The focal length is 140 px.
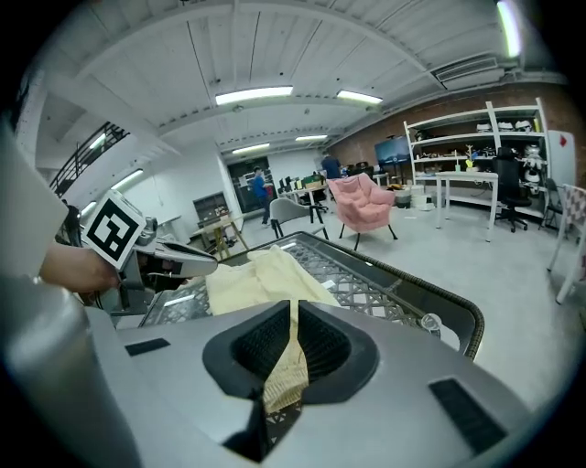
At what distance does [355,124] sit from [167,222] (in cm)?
672.3

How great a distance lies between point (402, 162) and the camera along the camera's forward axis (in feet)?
9.511

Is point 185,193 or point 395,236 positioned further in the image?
point 185,193

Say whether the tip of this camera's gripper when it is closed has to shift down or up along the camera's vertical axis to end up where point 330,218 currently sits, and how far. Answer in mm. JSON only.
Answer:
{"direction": "up", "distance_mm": 411}

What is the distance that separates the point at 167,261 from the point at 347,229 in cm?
234.1

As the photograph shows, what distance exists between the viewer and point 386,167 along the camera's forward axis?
11.726ft

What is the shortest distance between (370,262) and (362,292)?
0.086 metres

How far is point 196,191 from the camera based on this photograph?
10.461ft

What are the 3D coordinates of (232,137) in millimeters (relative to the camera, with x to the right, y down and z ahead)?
(-1848, -2924, 3492)

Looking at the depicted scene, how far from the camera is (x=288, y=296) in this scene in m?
0.232

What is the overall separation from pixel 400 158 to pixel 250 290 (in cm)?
450.7

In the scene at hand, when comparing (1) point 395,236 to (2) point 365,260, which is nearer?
(2) point 365,260

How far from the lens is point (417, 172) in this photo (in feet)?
8.447

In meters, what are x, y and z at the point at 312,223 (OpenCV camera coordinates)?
(0.211, -0.123, 1.531)

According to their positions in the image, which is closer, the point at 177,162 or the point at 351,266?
the point at 351,266

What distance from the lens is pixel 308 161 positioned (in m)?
5.801

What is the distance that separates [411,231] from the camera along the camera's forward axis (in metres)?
1.617

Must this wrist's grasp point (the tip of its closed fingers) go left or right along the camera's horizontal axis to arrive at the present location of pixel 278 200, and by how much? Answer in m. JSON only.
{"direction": "left", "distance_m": 0.159}

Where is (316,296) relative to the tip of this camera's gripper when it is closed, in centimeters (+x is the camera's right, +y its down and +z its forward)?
(4.5, 5.1, 11.3)

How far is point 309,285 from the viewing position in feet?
0.835

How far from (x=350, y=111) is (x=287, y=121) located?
1987 millimetres

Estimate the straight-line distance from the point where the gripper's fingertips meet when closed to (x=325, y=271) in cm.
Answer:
25.1

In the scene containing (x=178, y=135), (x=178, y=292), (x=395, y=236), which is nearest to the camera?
(x=178, y=292)

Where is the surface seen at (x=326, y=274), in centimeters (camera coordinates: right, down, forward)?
(7.9, 9.7, 32.4)

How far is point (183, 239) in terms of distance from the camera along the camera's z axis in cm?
301.9

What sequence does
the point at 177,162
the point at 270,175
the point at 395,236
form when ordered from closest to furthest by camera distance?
1. the point at 395,236
2. the point at 177,162
3. the point at 270,175

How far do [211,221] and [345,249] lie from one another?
3.803 meters
